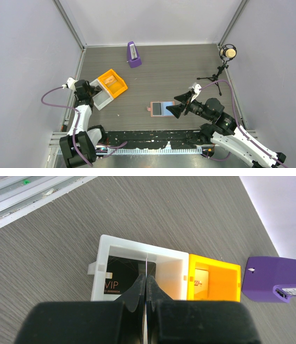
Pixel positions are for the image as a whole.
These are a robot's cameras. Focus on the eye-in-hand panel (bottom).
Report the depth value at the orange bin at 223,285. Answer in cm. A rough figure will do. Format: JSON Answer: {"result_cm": 27}
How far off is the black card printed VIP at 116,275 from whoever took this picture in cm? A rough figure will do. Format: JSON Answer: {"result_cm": 22}
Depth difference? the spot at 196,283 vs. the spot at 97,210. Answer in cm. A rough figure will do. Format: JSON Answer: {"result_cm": 5}
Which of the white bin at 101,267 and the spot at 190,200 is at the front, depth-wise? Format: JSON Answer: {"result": "white bin at 101,267"}
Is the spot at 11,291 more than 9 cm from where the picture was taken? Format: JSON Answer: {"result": true}
